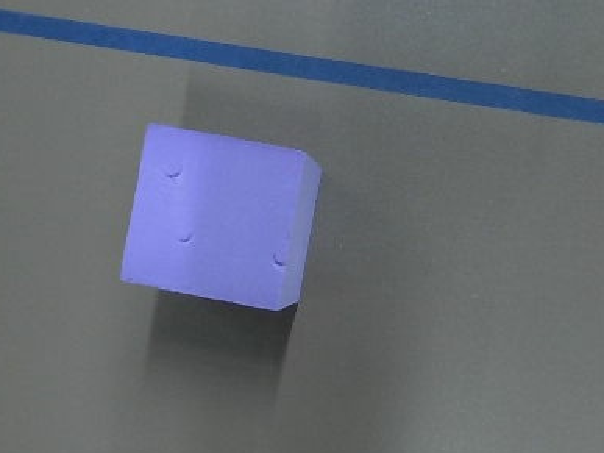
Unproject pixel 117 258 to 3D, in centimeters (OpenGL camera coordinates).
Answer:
(-8.5, -1.5, -33.6)

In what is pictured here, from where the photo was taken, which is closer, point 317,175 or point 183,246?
point 183,246

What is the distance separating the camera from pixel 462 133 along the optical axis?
0.319 m

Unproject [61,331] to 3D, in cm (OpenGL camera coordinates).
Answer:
(-11.2, -4.9, -33.8)

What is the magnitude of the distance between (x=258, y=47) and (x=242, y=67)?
0.012 metres

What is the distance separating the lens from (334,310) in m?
0.323

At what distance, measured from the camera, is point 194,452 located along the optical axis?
328 millimetres

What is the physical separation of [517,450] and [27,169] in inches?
10.16

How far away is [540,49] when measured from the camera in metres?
0.316

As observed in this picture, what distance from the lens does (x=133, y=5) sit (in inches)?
13.36

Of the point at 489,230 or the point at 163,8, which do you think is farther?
the point at 163,8

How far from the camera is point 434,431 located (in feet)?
1.036

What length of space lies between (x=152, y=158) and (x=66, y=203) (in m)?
0.087

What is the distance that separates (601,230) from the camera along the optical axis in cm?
31.0

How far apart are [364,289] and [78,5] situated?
18.6cm

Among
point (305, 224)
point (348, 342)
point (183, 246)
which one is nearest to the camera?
point (183, 246)

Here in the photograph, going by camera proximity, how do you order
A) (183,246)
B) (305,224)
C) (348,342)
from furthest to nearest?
(348,342), (305,224), (183,246)

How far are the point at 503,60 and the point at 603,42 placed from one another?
43mm

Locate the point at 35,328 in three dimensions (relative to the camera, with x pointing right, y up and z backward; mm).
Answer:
(-124, -48, -340)

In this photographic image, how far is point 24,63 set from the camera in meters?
0.345

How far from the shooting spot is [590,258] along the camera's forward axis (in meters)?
0.310

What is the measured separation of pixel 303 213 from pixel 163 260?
5.8 centimetres

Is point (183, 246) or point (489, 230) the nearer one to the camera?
point (183, 246)
